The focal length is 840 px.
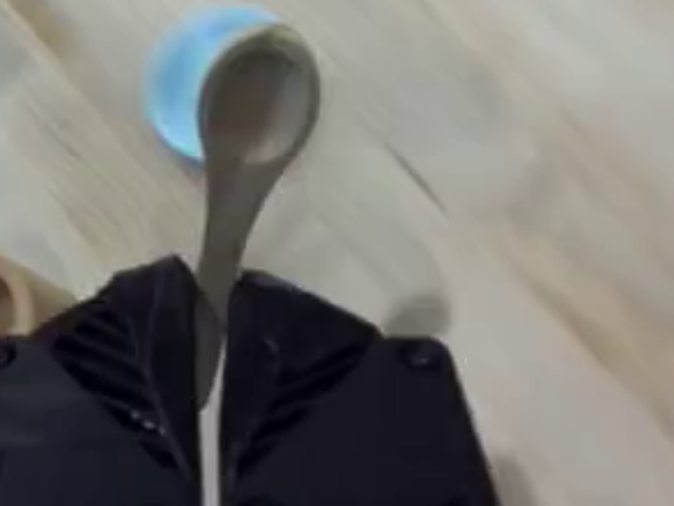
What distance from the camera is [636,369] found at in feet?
1.179

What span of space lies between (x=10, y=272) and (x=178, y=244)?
8.4 centimetres

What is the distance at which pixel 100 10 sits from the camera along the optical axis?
1.396 ft

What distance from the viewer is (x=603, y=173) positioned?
38.0 cm

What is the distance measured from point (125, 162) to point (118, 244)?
4.2 centimetres

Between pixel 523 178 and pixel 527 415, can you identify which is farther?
pixel 523 178

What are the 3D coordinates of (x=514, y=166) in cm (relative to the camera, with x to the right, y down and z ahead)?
(7.6, -3.8, 38.4)

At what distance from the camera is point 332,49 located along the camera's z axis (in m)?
0.406

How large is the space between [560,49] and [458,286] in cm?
11.8

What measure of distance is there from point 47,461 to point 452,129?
301 mm

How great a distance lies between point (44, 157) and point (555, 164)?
0.793 ft

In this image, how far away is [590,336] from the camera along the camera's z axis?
0.364 metres

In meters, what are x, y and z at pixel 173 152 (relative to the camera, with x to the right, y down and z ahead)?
(-0.079, -0.049, 0.402)

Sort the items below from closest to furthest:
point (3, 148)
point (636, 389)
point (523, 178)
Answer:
point (636, 389), point (523, 178), point (3, 148)

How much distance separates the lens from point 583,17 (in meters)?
0.397

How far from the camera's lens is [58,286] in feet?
1.266

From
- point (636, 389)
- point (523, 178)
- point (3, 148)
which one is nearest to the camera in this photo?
point (636, 389)

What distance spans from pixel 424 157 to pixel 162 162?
4.87 inches

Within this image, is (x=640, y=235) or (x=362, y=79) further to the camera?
(x=362, y=79)

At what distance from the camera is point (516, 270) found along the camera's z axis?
37.3 centimetres

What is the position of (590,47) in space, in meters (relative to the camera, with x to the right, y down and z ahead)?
(0.110, -0.092, 0.394)

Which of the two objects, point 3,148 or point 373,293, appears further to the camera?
point 3,148

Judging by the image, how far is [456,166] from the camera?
0.387 metres
